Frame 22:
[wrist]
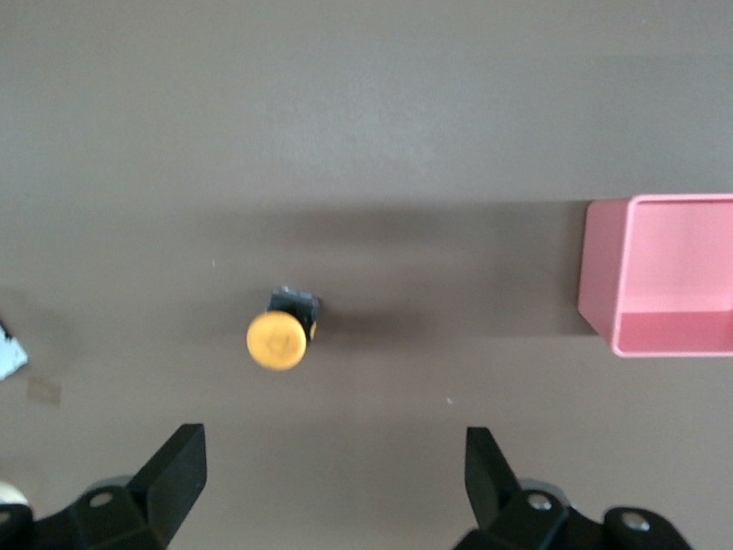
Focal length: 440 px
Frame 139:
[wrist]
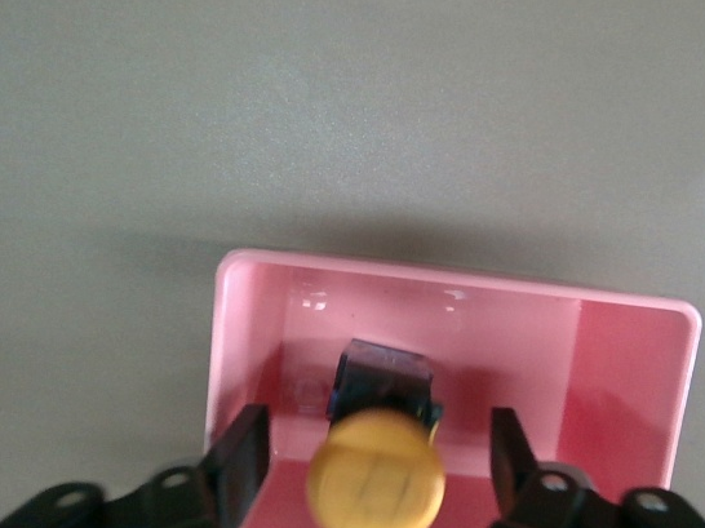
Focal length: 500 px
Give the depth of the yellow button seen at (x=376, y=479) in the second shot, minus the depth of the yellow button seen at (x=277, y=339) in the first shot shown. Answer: -15.4 centimetres
